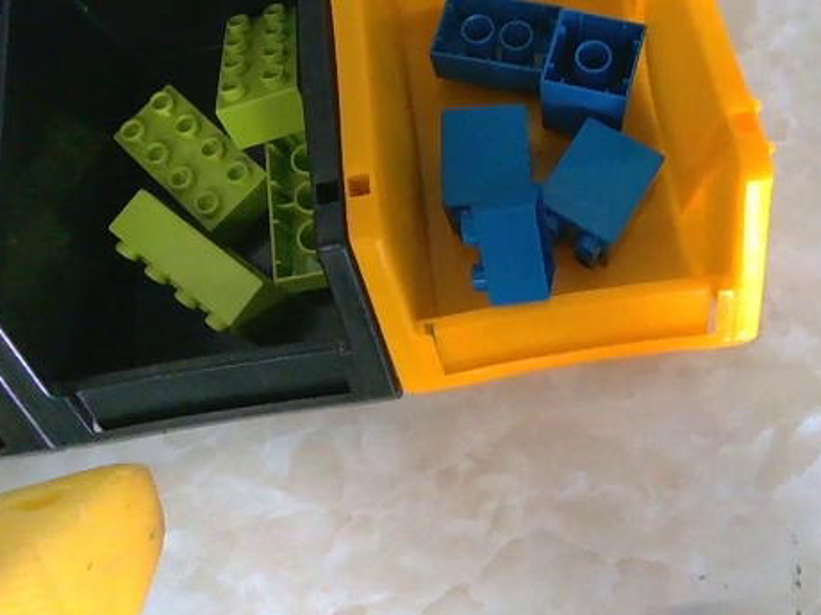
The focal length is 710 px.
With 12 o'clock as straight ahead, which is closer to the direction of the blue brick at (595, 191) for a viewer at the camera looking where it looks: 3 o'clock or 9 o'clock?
3 o'clock

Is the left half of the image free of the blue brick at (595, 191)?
Yes

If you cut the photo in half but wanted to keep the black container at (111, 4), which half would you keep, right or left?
Left

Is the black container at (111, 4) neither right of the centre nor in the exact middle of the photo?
Yes

